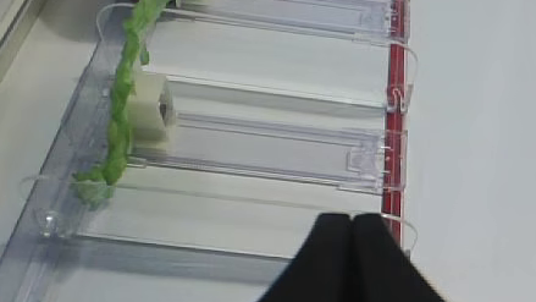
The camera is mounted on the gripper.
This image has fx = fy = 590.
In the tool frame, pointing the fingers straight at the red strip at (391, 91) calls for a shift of 2.5 cm to the right and 5.2 cm down.
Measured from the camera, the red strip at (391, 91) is 37.3 cm away.
